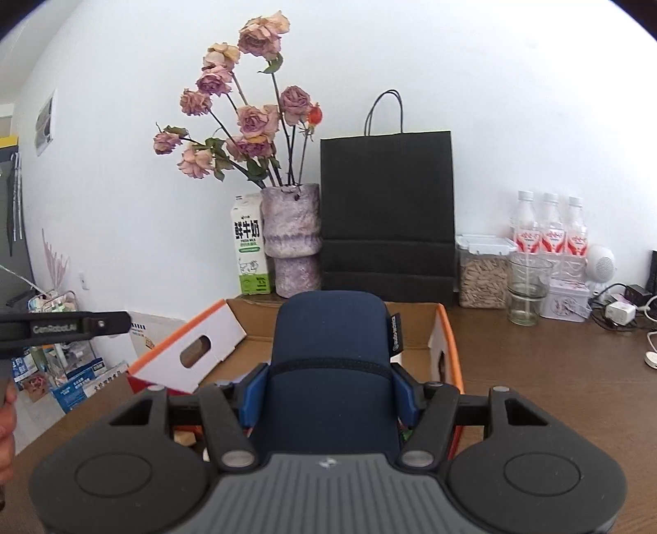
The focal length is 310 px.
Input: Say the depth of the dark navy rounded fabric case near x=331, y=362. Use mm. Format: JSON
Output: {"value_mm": 115}
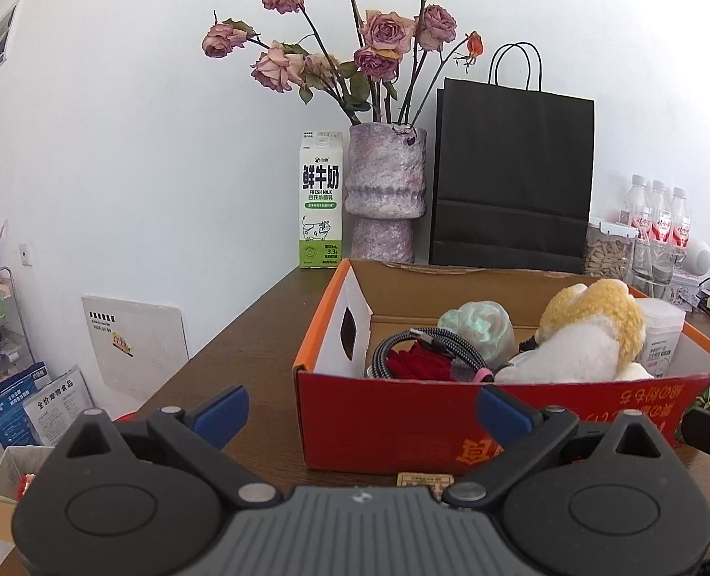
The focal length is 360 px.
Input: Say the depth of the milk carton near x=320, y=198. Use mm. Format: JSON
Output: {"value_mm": 573}
